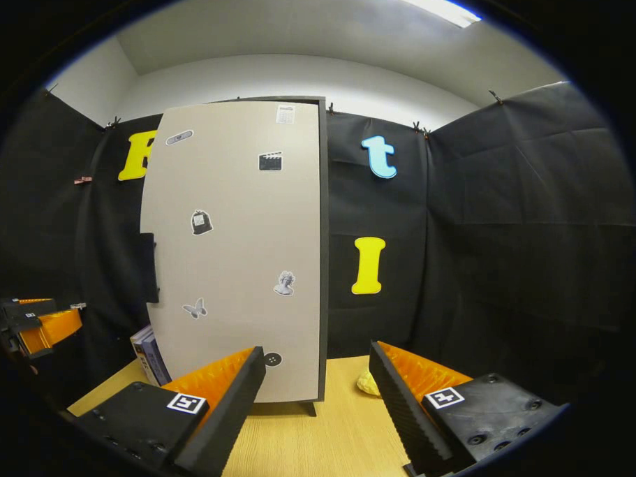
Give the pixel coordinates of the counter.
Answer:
[316,437]

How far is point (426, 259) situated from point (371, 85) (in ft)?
4.123

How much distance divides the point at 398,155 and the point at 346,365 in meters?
1.130

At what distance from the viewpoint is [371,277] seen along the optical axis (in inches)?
39.56

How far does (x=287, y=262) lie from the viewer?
1.069 ft

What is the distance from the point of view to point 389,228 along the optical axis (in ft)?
3.341

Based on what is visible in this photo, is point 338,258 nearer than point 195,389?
No

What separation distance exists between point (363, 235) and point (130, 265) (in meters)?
0.967

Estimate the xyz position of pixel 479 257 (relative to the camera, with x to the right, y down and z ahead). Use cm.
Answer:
(63.7, 7.6, 71.0)

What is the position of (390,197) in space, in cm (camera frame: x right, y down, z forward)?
(34.8, -22.1, 101.9)

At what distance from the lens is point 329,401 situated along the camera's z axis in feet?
1.738

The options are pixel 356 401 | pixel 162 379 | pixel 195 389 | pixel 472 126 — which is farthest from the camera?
pixel 472 126

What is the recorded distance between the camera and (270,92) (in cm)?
95.6

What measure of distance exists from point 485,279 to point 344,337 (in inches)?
28.05

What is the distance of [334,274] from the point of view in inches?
38.46

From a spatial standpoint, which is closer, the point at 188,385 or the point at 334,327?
the point at 188,385

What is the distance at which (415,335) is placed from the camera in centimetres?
100.5

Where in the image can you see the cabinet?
(242, 255)

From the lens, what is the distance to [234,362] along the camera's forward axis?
11.0 centimetres

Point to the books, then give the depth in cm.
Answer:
(149, 353), 38.0 cm
